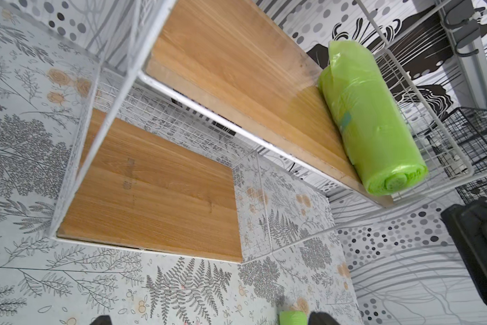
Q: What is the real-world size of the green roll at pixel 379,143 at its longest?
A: 0.156 m.
